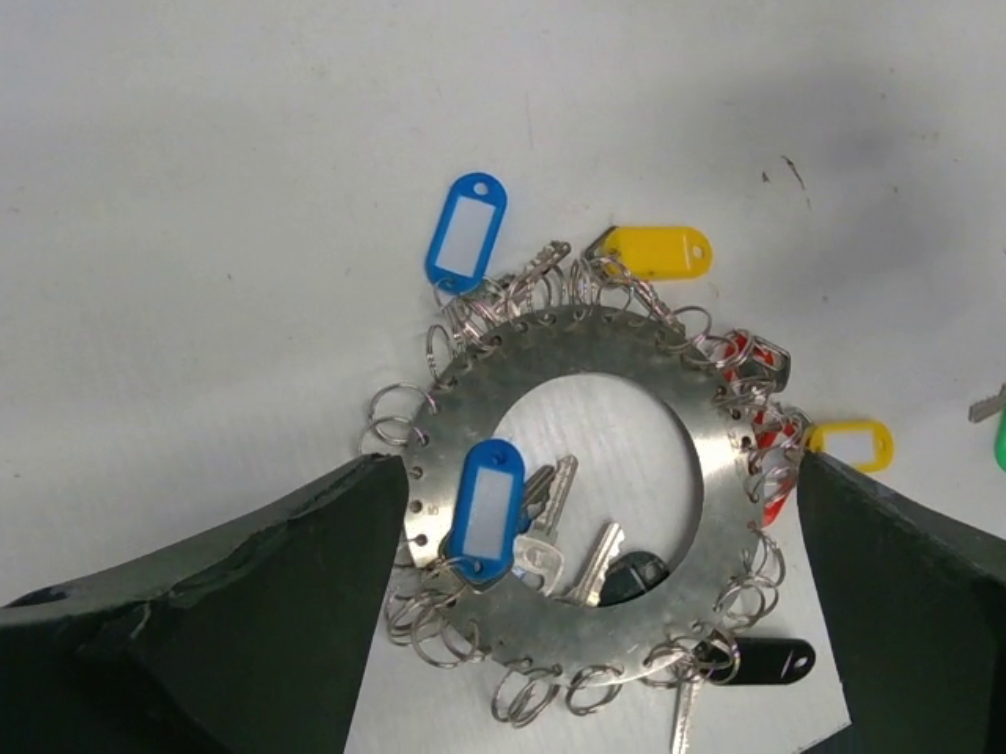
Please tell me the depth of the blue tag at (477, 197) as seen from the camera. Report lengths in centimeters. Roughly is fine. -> 27 centimeters.
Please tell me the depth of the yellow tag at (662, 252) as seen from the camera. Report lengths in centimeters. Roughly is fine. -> 28 centimeters.
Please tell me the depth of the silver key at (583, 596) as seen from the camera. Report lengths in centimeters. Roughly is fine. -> 26 centimeters.
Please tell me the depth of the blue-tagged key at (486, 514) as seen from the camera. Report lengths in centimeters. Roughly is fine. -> 24 centimeters.
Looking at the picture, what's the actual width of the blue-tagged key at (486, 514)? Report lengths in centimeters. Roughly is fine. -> I'd put it at 2 centimeters.
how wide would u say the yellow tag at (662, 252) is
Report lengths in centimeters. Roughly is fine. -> About 2 centimeters, judging by the image.
